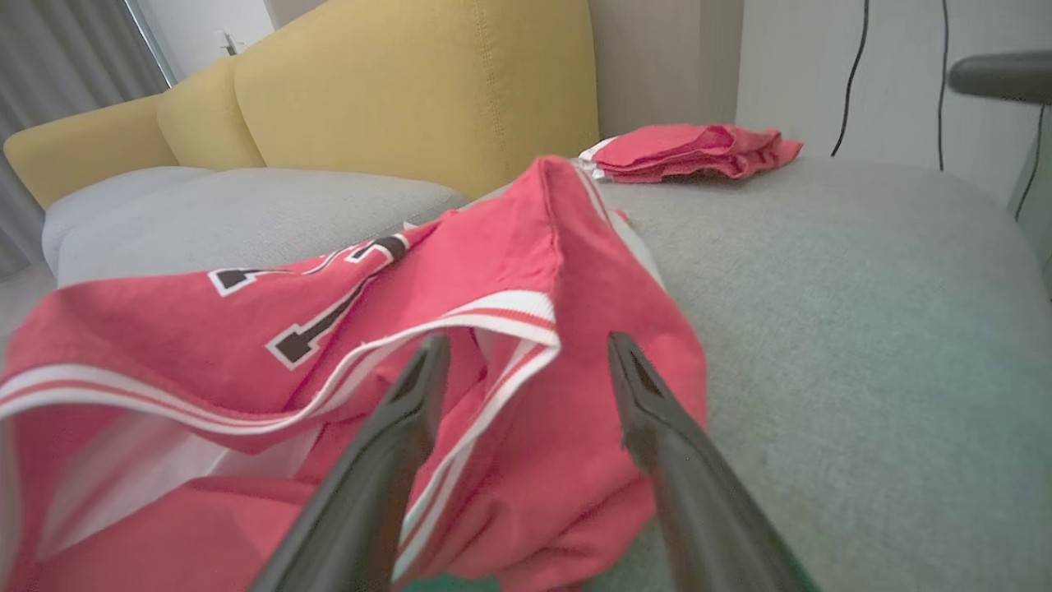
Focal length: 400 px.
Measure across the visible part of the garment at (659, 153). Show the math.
Physical span ≈ 22.8 cm
Edge pixels: (579, 157), (801, 146)
Apparent span = √((801 - 579)² + (157 - 146)²) = 222 px
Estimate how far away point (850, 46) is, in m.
0.676
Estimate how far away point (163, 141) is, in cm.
192.1
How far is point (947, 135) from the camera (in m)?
0.639
